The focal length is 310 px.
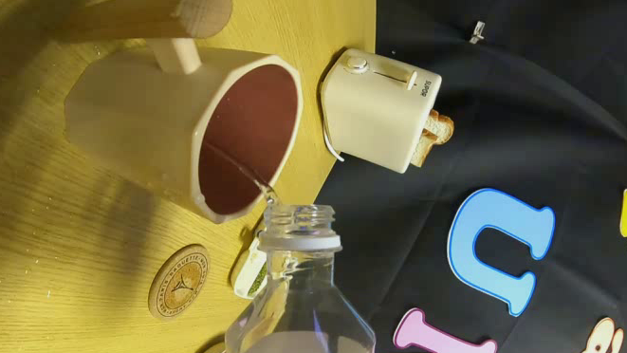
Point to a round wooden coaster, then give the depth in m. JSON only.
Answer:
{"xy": [178, 281], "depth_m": 0.239}

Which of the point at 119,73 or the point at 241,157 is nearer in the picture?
the point at 119,73

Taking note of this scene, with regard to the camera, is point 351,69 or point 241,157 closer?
point 241,157

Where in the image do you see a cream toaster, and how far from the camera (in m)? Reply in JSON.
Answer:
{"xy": [378, 109], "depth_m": 0.424}

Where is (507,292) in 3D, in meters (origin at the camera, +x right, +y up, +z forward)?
(0.497, -0.302, 0.624)

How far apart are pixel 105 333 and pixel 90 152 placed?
0.160 m

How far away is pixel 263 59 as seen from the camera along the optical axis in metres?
0.100

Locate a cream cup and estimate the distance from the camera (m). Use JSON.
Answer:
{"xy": [184, 130], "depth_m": 0.084}

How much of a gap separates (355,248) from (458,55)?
0.832m

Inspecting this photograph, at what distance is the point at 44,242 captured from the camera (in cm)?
11.8

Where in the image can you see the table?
(4,272)

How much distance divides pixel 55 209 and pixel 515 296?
880 mm

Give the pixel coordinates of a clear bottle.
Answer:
[300,348]

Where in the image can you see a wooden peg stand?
(156, 16)

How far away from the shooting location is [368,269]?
682 millimetres

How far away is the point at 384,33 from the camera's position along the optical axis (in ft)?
3.219

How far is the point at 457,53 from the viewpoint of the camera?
92.8 centimetres

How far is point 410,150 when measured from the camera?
18.77 inches

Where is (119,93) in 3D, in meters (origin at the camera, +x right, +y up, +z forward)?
(-0.073, 0.042, 0.101)

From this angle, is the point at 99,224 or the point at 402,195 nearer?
the point at 99,224

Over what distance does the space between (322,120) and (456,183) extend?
0.430 m

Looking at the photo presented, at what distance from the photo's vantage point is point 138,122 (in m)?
0.094

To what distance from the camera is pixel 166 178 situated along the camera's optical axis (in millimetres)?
92
